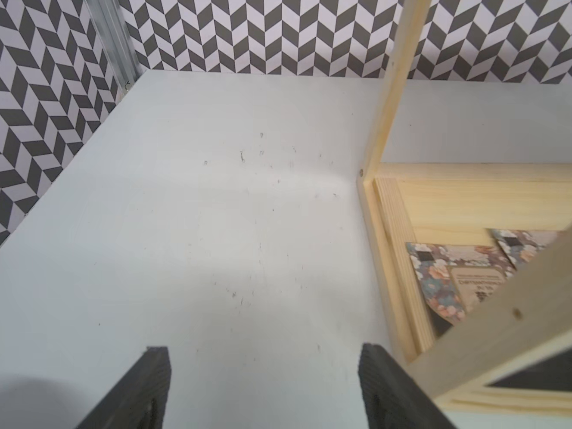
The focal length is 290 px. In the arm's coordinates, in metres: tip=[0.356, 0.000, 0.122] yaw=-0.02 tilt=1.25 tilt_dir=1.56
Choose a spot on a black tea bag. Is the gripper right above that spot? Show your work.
Black tea bag: pixel (439, 283)
Going straight down, the gripper lands at: (258, 415)
Gap right in the image ~ 0.134 m
Gap up in the image ~ 0.071 m
Image right, in the arm's axes = (cos(yaw), sin(yaw)) = (cos(-0.02), sin(-0.02)) = (1.000, -0.020)
Image up, in the arm's axes = (-sin(yaw), cos(yaw)) = (0.020, 1.000)
Move = gap right * image right + gap up * image up = 0.134 * (1.000, -0.020) + 0.071 * (0.020, 1.000) = (0.135, 0.068) m
New position = tip + move = (0.356, 0.000) + (0.135, 0.068) = (0.491, 0.068) m
Length of the move = sqrt(0.135**2 + 0.068**2) = 0.151 m
Lined up (within 0.02 m)? 0.151 >= 0.02, so no
